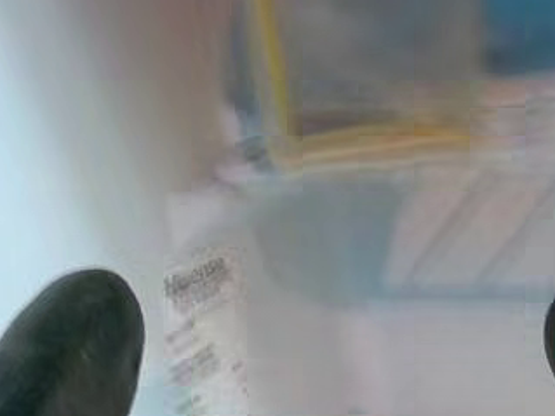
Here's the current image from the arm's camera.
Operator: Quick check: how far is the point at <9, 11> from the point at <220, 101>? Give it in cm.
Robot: 7 centimetres
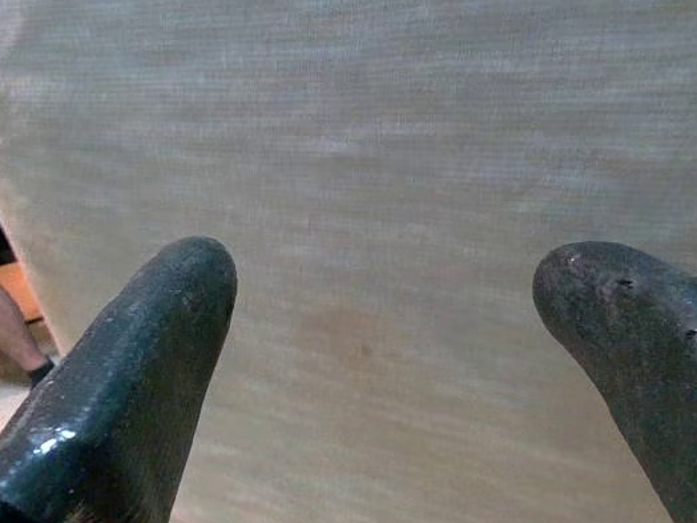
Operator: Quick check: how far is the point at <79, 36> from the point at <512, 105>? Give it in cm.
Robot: 12 centimetres
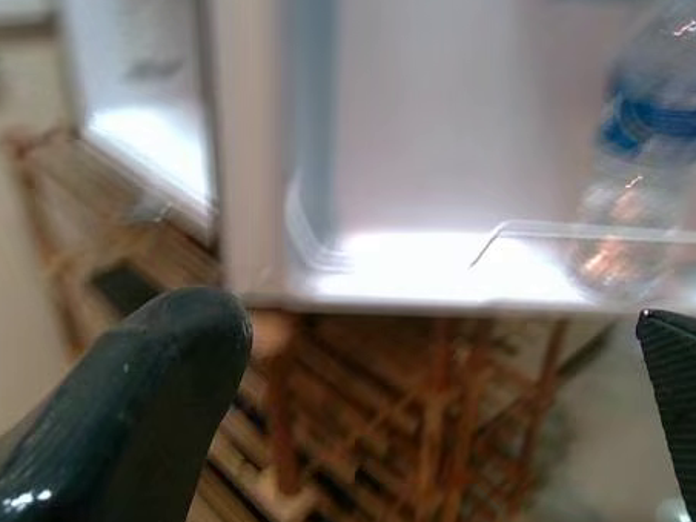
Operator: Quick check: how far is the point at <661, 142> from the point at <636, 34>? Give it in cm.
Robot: 7 centimetres
